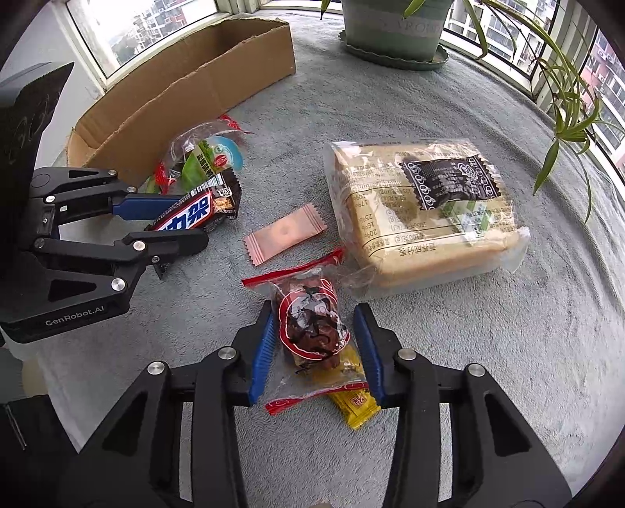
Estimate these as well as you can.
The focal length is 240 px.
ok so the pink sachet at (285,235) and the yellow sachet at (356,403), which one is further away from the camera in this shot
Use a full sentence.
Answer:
From the camera's viewpoint, the farther of the pink sachet at (285,235) and the yellow sachet at (356,403) is the pink sachet.
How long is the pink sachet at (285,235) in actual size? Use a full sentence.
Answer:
The object referred to as the pink sachet at (285,235) is roughly 4.9 cm long.
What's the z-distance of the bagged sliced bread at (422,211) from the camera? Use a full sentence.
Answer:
From where the picture was taken, the bagged sliced bread at (422,211) is about 10.0 cm away.
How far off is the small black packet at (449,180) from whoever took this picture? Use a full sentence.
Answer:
The small black packet at (449,180) sits 9.7 cm from the camera.
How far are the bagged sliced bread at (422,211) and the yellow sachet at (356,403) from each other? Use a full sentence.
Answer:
The Euclidean distance from the bagged sliced bread at (422,211) to the yellow sachet at (356,403) measures 9.8 cm.
